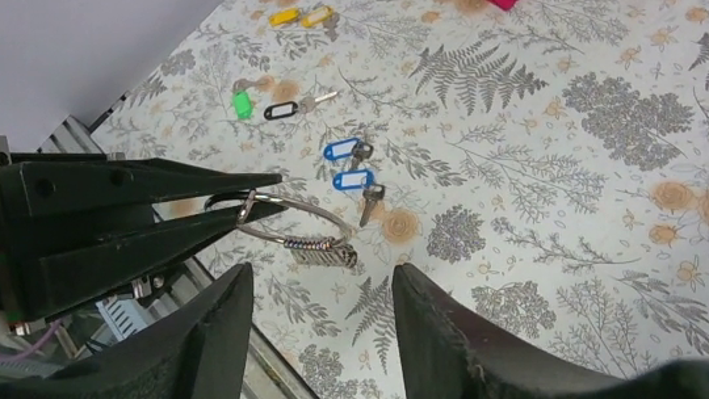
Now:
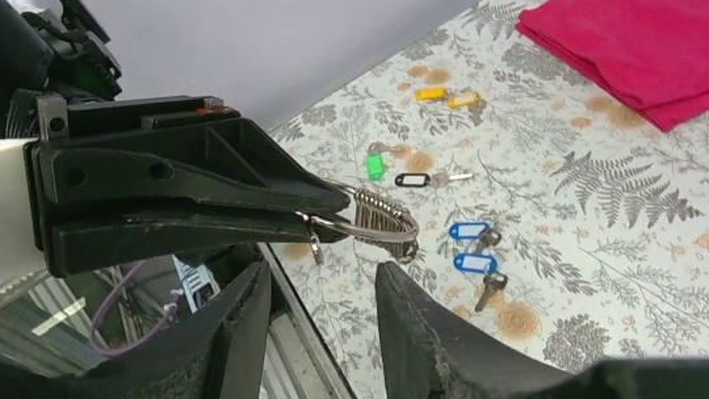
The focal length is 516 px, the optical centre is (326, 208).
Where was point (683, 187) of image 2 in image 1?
[528, 61]
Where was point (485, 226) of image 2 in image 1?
[356, 141]
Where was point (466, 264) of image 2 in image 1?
[345, 182]
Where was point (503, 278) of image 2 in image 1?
[381, 188]
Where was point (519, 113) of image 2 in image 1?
[372, 19]
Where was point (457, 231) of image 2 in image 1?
[332, 152]
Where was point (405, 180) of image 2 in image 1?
[273, 112]
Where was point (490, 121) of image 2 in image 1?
[346, 33]
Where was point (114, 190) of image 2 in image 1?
moved
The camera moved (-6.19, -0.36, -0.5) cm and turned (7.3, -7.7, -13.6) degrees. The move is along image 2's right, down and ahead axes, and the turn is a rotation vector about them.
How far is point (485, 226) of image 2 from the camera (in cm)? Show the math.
In image 1: (356, 141)
Lens distortion: small
Corrected for the turn = (356, 141) rotated by (-7.3, 7.7, 13.6) degrees = (433, 223)
Parallax in x = 433 - 485 = -52 px
Pixels from centre = 433 - 326 = 107 px
Depth = (focal length * move right - pixels from centre * move ahead) / parallax = (516 * (-6.19) - 107 * (-0.5)) / (-52) = (-3194.04 - (-53.5)) / (-52) = -3140.54 / (-52) = 60.4 cm
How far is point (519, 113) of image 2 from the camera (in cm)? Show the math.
In image 1: (372, 19)
Lens distortion: small
Corrected for the turn = (372, 19) rotated by (-7.3, 7.7, 13.6) degrees = (475, 110)
Parallax in x = 475 - 519 = -44 px
Pixels from centre = 475 - 326 = 149 px
Depth = (focal length * move right - pixels from centre * move ahead) / parallax = (516 * (-6.19) - 149 * (-0.5)) / (-44) = (-3194.04 - (-74.5)) / (-44) = -3119.54 / (-44) = 70.9 cm
